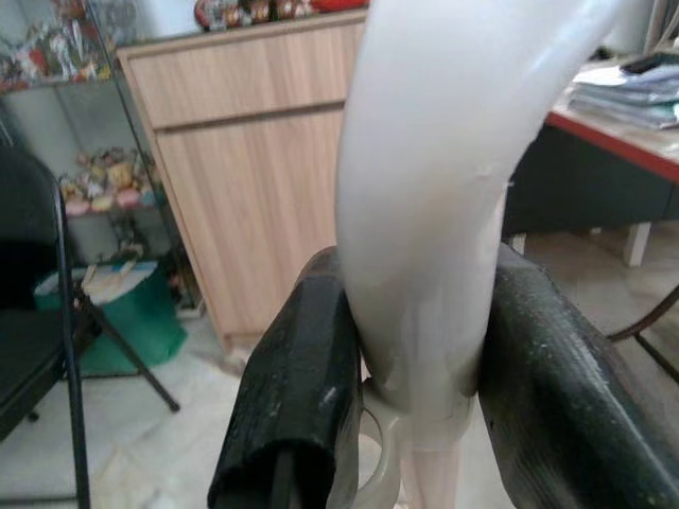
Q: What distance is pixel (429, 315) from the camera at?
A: 0.062 metres or so.
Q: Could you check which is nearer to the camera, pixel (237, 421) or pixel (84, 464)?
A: The nearer one is pixel (237, 421).
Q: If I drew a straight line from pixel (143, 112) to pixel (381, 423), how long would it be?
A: Close to 1.072 metres.
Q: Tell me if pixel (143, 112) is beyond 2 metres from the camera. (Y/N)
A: N
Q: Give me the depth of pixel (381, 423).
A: It's 0.077 metres away.
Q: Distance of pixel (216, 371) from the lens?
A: That's 1.302 metres.
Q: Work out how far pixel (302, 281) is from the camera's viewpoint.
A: 0.074 metres from the camera.
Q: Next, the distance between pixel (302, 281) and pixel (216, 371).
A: Best guess: 1.327 metres.
